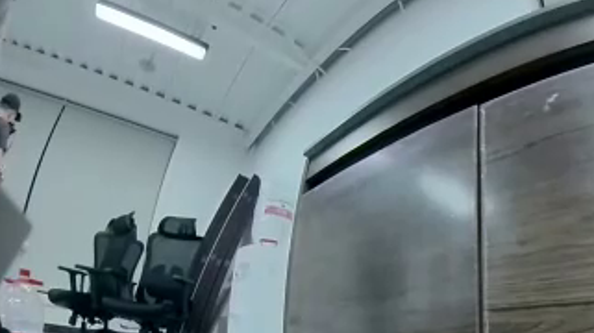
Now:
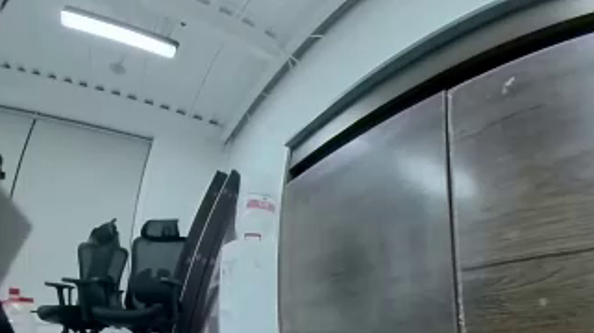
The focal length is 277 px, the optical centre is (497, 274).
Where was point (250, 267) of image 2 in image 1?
[264, 272]
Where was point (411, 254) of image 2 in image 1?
[430, 280]
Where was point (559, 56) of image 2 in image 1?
out of view
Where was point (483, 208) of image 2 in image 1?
[513, 235]
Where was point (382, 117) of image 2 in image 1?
[404, 132]
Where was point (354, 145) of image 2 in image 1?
[375, 159]
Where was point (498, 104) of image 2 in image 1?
[532, 123]
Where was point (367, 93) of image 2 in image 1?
[389, 106]
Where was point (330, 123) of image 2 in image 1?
[350, 134]
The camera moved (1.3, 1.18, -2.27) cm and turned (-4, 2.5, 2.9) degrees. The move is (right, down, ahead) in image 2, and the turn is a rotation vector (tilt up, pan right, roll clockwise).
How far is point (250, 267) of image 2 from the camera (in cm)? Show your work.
Match in image 1: (264, 272)
Lens distortion: too large to triangulate
Depth ≈ 124.2 cm
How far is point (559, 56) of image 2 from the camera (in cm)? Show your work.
Match in image 1: out of view, so can't triangulate
Depth ≈ 21.3 cm
